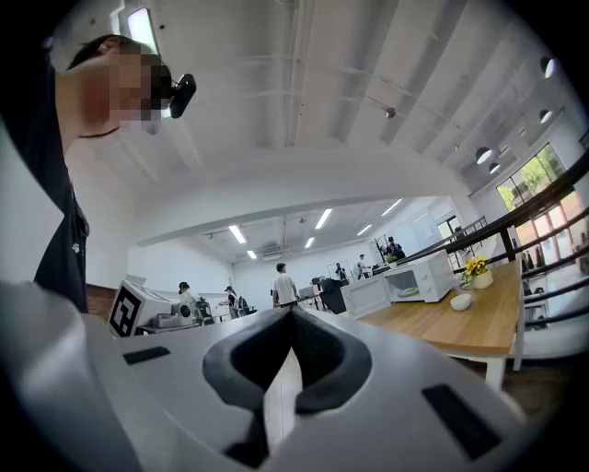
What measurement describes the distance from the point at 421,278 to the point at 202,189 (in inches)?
104.44

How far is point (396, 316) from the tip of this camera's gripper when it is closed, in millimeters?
890

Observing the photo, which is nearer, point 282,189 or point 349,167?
point 282,189

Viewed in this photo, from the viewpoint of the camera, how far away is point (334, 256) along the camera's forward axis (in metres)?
5.543

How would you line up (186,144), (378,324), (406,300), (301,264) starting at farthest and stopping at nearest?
1. (301,264)
2. (186,144)
3. (406,300)
4. (378,324)

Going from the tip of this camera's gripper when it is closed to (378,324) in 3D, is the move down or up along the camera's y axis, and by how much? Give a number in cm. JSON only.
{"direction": "down", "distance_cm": 43.0}

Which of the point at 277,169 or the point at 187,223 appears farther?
the point at 277,169

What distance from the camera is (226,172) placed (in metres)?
1.966

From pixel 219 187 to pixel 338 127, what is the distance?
2.543 meters

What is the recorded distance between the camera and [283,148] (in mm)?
2246

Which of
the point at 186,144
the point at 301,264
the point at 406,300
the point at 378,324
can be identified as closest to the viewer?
the point at 378,324

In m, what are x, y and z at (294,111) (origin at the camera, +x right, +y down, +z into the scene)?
(0.008, -1.846, 1.598)

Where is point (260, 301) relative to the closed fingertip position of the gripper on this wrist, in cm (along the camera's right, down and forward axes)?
(-130.9, 243.1, 500.2)

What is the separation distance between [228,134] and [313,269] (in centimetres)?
493.1

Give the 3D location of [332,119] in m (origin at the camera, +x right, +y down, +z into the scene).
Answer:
(0.731, -2.277, 2.130)

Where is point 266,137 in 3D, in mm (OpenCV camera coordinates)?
(-480, -1729, 2059)

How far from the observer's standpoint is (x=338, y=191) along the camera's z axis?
2047mm

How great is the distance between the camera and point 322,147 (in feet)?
7.958

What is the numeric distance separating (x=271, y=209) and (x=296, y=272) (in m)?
3.888

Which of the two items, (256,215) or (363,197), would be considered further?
(363,197)

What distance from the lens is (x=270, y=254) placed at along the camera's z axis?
549.9 centimetres

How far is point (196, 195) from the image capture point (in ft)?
5.887

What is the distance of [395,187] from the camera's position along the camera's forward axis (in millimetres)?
2300

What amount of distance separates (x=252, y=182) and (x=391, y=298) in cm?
215.7

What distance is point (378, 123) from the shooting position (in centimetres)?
227.8

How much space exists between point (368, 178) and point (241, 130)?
233.0 cm

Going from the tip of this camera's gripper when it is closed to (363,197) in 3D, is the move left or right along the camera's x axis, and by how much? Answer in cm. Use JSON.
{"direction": "right", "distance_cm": 114.6}
